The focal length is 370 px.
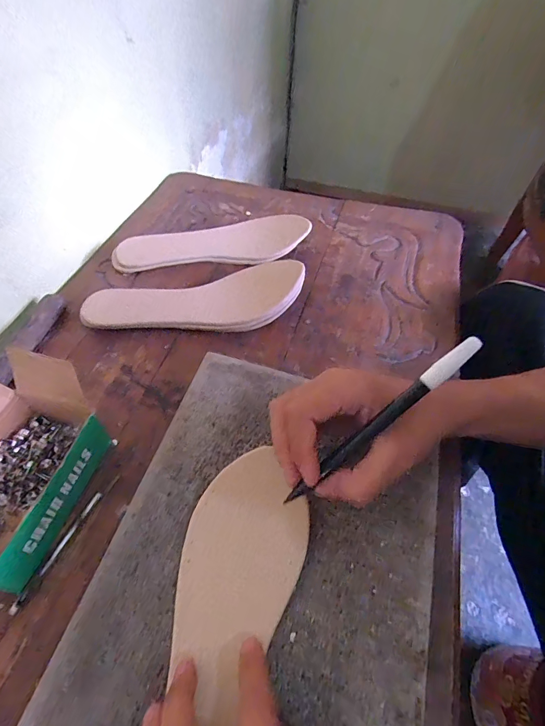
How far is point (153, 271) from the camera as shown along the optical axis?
17.58 inches

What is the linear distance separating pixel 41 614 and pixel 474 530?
688 millimetres

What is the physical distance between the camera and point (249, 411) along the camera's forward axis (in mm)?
318

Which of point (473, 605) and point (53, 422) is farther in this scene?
point (473, 605)

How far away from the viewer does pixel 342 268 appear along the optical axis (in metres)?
0.458

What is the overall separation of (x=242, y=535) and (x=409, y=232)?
0.455 metres

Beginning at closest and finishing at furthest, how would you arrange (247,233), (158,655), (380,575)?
(158,655), (380,575), (247,233)

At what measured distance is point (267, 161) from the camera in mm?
1090

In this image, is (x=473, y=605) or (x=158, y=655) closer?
(x=158, y=655)

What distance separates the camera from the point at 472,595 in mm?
611

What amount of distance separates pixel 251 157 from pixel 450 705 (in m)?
1.083

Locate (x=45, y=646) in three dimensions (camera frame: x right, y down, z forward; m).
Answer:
(-0.149, 0.185, 0.239)

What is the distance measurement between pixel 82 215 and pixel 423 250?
44.4cm

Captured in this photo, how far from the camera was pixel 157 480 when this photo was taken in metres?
0.282

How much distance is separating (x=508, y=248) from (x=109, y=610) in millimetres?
1228

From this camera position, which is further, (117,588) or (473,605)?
(473,605)

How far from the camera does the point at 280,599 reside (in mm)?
233

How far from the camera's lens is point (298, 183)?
1.349 meters

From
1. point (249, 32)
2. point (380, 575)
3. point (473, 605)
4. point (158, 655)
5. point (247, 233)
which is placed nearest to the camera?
point (158, 655)

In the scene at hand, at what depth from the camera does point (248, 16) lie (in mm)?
685

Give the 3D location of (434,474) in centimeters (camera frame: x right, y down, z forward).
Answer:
(12.5, 8.6, 28.2)

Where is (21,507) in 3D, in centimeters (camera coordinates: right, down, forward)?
(-18.5, 10.6, 26.8)
